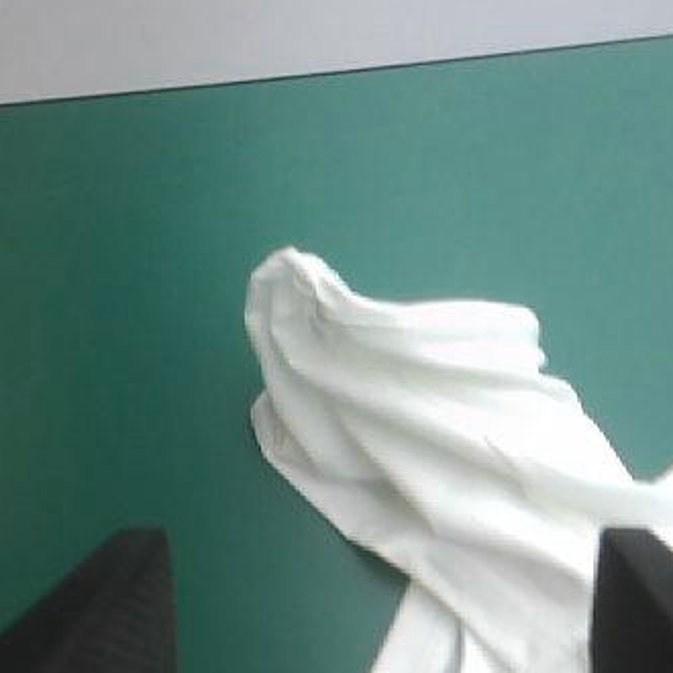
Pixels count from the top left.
axial distance tip to the bunched sleeve at pixel [408, 435]	27.6 cm
the bunched sleeve at pixel [408, 435] lateral displacement	Right 1.2 cm
